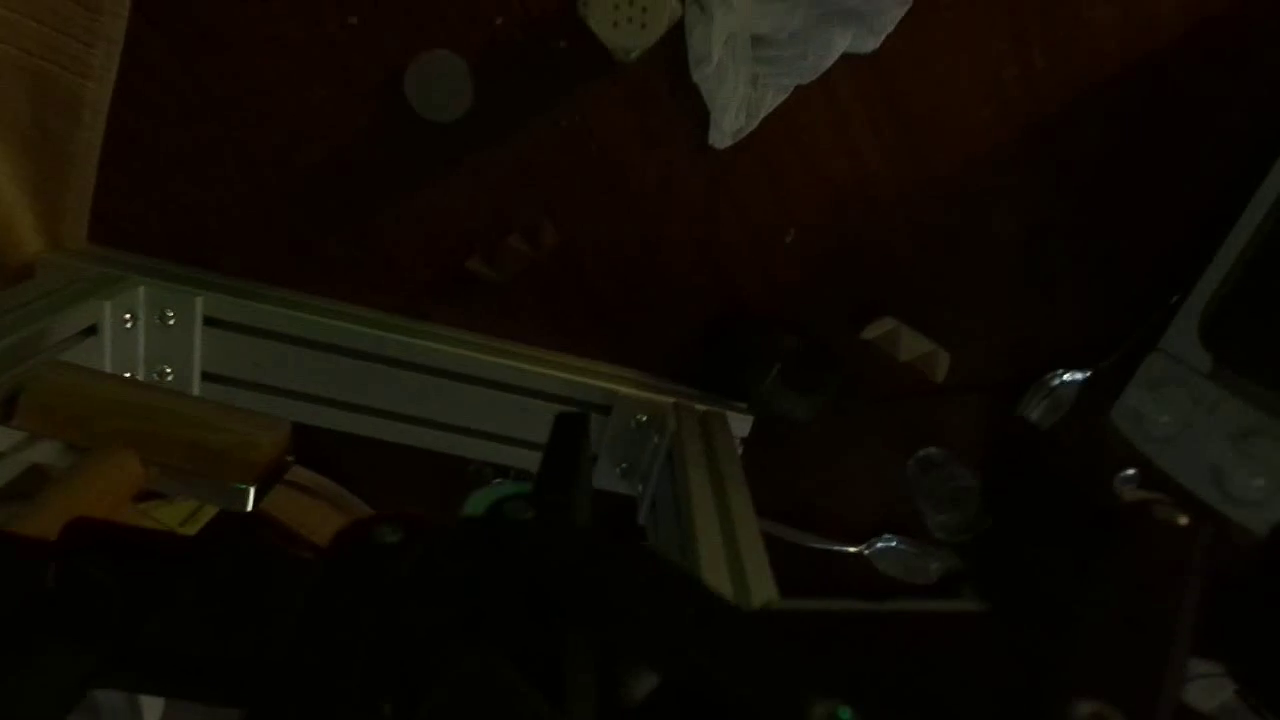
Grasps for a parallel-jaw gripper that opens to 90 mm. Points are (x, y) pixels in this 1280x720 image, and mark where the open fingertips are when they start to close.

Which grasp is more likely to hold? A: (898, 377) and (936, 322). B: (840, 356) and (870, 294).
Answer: A

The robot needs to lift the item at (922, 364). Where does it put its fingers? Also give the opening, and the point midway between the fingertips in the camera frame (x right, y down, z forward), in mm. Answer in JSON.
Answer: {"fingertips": [[888, 369], [926, 319]], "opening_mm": 46, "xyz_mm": [194, -14, 545]}

